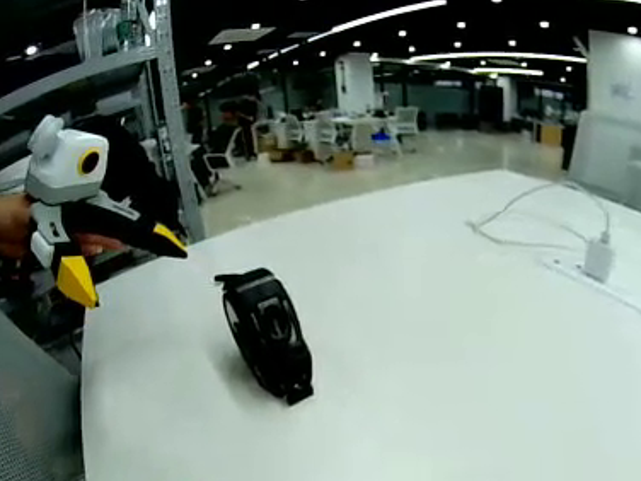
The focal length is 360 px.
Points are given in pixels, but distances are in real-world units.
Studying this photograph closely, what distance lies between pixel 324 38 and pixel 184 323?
234.58 inches

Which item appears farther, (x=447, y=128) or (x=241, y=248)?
(x=447, y=128)

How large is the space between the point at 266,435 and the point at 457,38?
627.0cm

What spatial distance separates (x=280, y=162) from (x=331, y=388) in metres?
4.90

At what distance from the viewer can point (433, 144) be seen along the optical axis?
4793mm

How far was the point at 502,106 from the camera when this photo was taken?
5204 millimetres

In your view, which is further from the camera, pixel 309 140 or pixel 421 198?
pixel 309 140

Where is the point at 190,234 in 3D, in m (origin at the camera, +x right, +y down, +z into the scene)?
(-0.399, -0.030, 1.065)

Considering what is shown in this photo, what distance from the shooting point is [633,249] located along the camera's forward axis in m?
0.47

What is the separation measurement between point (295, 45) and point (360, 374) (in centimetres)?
599.4

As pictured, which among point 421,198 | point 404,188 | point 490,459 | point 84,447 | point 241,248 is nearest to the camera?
point 490,459

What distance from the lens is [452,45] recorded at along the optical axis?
16.675 ft

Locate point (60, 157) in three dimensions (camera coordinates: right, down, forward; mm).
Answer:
(-231, -88, 260)

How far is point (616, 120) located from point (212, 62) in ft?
18.80

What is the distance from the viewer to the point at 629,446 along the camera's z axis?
0.531 feet

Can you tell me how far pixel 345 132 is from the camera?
15.051 feet

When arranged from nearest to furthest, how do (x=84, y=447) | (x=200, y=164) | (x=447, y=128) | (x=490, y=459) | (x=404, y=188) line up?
(x=490, y=459) → (x=84, y=447) → (x=404, y=188) → (x=200, y=164) → (x=447, y=128)

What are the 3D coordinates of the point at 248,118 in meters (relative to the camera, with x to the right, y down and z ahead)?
(-1.080, -1.856, 5.151)

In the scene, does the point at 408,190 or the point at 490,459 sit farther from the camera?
the point at 408,190

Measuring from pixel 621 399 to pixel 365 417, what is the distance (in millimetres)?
225

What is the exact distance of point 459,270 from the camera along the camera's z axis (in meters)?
0.43

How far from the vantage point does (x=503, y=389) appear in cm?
24.2

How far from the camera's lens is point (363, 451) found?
0.21 meters
